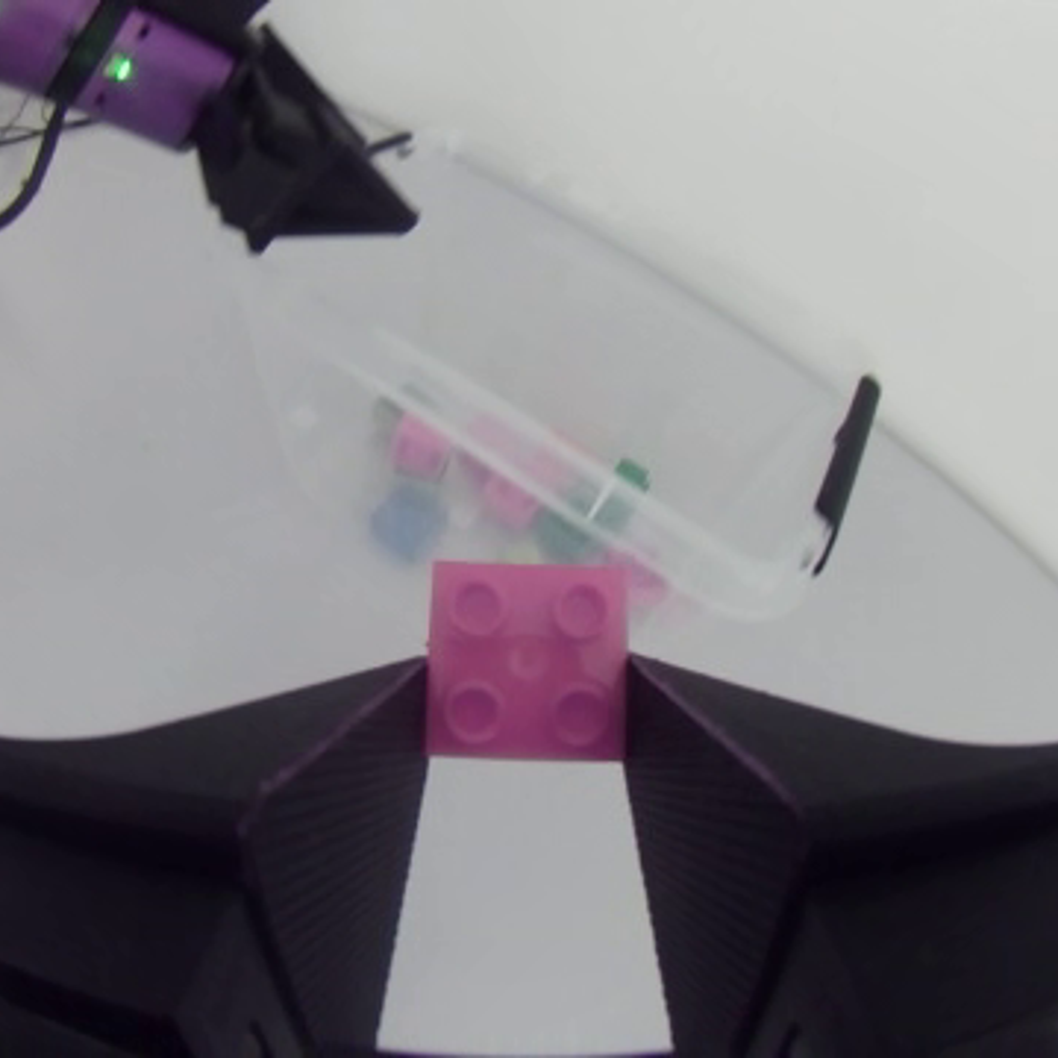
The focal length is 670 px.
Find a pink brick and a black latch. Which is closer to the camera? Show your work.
Pink brick: pixel (536, 653), depth ≈ 10.0 cm
Black latch: pixel (839, 468), depth ≈ 23.2 cm
Depths: 10.0 < 23.2
Answer: pink brick
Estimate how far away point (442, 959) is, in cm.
24.9
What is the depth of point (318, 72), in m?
0.750
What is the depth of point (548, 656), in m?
0.100
